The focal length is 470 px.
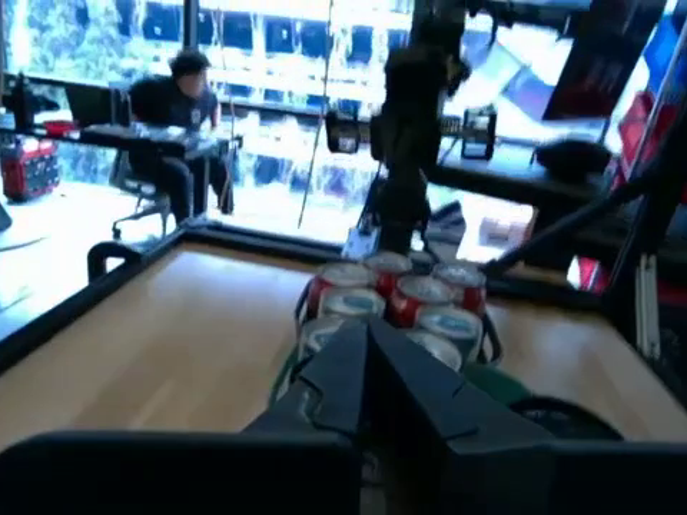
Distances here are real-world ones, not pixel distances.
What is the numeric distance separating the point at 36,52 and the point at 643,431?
3.834 metres

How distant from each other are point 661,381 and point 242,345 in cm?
51.7

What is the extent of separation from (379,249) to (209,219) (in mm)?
485

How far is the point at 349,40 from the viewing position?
2.926m

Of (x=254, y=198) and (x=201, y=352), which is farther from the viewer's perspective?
(x=254, y=198)

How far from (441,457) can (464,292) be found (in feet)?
1.351

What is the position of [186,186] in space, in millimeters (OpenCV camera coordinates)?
(-738, -333, 2126)

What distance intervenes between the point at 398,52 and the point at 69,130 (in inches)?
80.87

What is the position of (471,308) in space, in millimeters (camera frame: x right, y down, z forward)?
(118, 47, 441)

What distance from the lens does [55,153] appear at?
10.856ft

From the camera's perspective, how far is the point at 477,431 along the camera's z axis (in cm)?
6.0

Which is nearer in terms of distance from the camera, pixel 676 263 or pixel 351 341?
pixel 351 341

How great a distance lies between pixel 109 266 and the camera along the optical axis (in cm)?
65.7

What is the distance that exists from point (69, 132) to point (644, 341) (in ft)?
7.330

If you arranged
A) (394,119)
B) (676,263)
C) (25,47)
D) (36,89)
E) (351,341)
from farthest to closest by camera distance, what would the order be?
(25,47)
(36,89)
(676,263)
(394,119)
(351,341)

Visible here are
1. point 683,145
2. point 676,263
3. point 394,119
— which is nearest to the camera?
point 394,119

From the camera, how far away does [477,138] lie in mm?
497

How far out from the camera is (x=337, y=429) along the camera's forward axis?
2.33 inches

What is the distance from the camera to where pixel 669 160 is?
724 millimetres

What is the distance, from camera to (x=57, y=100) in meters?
2.343

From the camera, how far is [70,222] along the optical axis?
287.8cm

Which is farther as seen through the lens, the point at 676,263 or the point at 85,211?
the point at 85,211

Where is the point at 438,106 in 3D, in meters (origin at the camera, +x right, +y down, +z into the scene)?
(0.099, -0.159, 0.499)
